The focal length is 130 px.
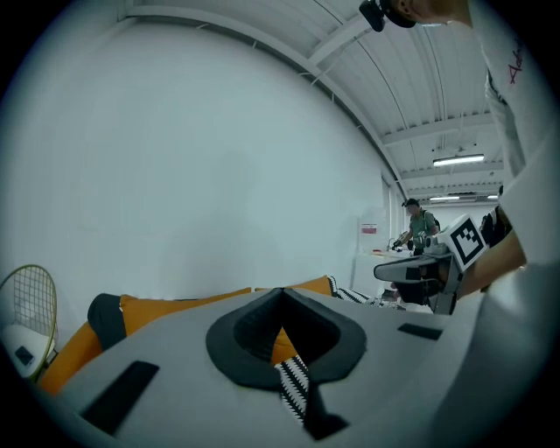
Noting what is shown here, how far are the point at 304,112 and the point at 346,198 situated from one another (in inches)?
37.56

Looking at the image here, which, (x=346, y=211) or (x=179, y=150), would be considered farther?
(x=346, y=211)

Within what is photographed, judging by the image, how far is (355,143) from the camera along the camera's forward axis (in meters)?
1.58

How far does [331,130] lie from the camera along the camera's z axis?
1233 millimetres

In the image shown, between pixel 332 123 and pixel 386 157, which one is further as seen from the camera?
pixel 386 157

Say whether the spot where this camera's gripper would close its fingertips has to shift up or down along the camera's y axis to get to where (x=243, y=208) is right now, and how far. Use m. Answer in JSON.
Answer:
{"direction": "up", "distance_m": 0.128}

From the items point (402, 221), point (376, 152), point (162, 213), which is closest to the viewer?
point (162, 213)

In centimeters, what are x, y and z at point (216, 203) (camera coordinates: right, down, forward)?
(-32.1, -9.5, 61.8)

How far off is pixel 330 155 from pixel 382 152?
197.6 centimetres

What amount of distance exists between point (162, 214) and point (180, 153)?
1.003 ft

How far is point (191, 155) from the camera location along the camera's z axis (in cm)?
53.8

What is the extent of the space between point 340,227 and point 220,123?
126.7cm

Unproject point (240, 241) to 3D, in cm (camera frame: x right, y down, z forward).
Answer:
(-21.8, 9.9, 68.3)

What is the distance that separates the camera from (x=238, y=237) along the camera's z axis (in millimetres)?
677

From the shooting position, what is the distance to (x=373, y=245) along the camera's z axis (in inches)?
48.16

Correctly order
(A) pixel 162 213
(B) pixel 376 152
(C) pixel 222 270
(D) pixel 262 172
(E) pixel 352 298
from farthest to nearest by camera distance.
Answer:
1. (B) pixel 376 152
2. (E) pixel 352 298
3. (D) pixel 262 172
4. (C) pixel 222 270
5. (A) pixel 162 213

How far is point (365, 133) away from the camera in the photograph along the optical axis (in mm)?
1858

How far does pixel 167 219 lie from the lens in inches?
19.15

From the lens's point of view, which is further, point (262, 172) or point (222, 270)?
point (262, 172)

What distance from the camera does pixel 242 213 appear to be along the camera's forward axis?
27.38 inches

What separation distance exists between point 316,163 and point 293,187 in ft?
1.21

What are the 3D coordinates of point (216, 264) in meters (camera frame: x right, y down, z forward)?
(-0.323, 0.211, 0.607)

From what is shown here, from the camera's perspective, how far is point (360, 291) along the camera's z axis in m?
1.21

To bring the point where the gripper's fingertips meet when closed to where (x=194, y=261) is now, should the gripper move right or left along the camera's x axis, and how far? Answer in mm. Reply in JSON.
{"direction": "left", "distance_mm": 417}

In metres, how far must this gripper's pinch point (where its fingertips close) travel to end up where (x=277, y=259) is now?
0.72

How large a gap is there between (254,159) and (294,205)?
393 millimetres

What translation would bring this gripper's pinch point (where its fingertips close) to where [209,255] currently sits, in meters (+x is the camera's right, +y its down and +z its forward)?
(-0.357, 0.110, 0.481)
